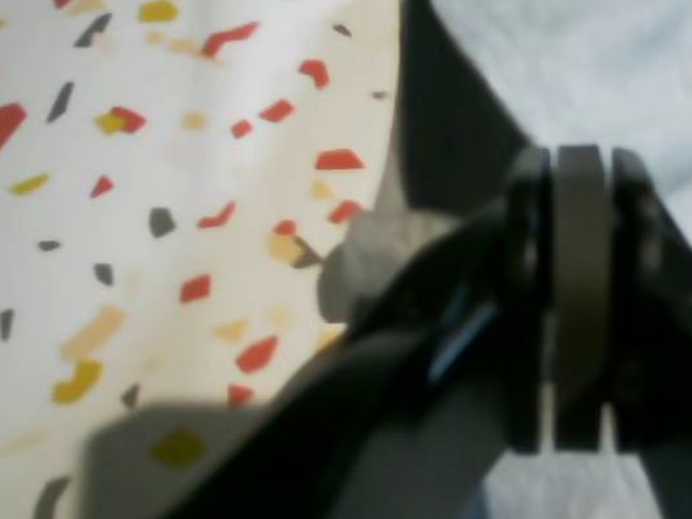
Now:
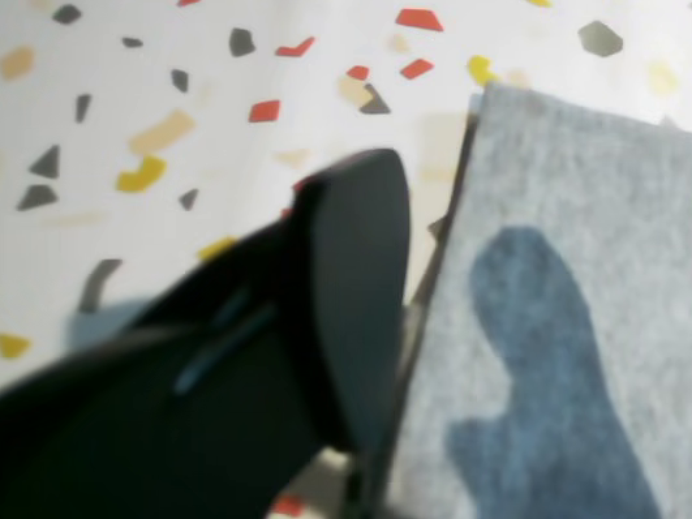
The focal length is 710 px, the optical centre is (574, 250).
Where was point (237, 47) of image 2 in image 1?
[158, 227]
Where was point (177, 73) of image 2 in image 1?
[100, 267]
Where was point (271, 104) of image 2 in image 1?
[201, 280]
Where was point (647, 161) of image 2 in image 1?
hidden
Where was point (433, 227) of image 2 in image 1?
hidden
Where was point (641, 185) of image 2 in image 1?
hidden
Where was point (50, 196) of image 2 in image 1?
out of view
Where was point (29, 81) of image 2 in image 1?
out of view
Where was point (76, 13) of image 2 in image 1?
out of view
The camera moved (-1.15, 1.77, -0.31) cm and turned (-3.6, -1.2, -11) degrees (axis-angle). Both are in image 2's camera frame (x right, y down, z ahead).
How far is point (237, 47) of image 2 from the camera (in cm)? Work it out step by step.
Match in image 1: (158, 227)
Lens distortion: small
Without the rotation = (158, 227) rotated by (3.6, 1.2, 11) degrees = (191, 106)
Shift in y = 106 − 47 = 59 px
Pixels from centre = 106 − 250 = -144 px
Depth = (focal length × move down − pixels from centre × move ahead) / shift = (710 × 1.77 − (-144) × (-0.31)) / 59 = (1256.7 − 44.64) / 59 = 1212.06 / 59 = 20.5 cm
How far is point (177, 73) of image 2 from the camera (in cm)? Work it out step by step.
Match in image 1: (100, 267)
Lens distortion: small
Without the rotation = (100, 267) rotated by (3.6, 1.2, 11) degrees = (129, 134)
Shift in y = 134 − 73 = 61 px
Pixels from centre = 134 − 250 = -116 px
Depth = (focal length × move down − pixels from centre × move ahead) / shift = (710 × 1.77 − (-116) × (-0.31)) / 61 = (1256.7 − 35.96) / 61 = 1220.74 / 61 = 20.0 cm
